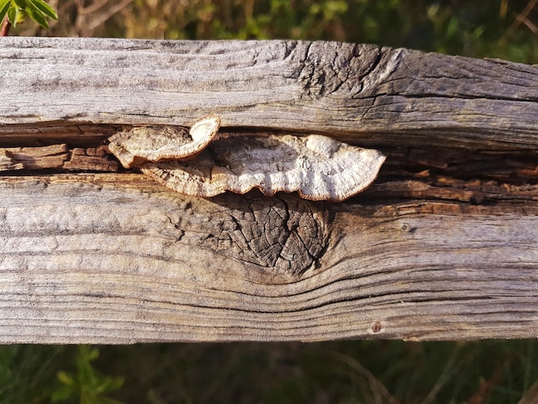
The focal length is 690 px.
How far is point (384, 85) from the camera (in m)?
0.23
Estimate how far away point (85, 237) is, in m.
0.23
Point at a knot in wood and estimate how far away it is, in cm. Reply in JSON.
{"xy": [272, 232], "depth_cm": 23.2}
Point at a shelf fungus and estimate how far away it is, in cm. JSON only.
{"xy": [248, 162], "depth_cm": 22.7}
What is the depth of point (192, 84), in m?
0.23
